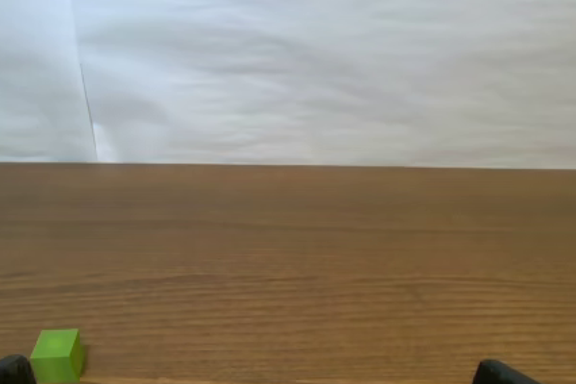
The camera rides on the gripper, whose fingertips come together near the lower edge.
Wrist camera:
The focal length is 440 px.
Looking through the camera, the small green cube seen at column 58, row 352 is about 30 centimetres away.
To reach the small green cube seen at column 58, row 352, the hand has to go left.
